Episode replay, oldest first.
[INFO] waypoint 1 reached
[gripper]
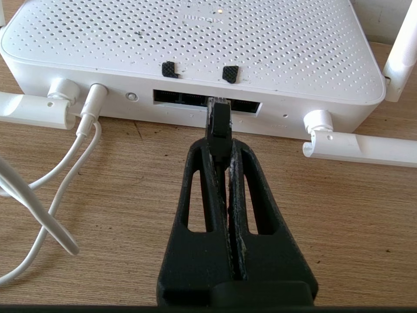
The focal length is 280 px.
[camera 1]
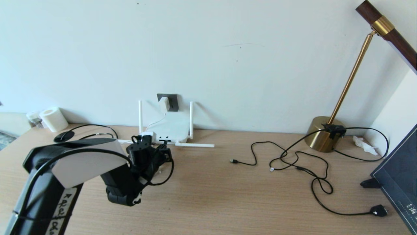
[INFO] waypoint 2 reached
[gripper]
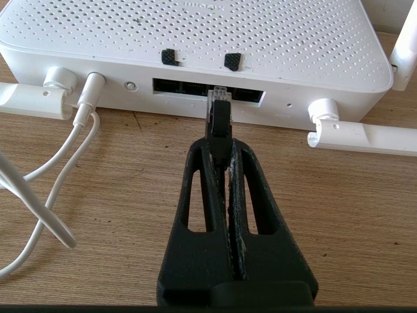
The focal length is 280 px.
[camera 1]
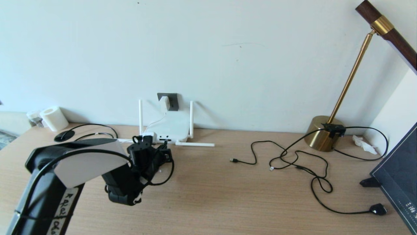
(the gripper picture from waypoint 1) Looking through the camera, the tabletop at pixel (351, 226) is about 14.4 cm away.
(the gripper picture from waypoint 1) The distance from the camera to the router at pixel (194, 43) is 14.7 cm.
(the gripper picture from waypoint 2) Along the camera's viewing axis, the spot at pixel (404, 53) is 15.7 cm out.
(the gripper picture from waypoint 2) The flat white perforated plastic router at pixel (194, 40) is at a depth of 13.8 cm.
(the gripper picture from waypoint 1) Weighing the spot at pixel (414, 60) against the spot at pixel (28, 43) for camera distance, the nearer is the spot at pixel (28, 43).
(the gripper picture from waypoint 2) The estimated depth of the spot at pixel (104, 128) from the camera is 14.7 cm.
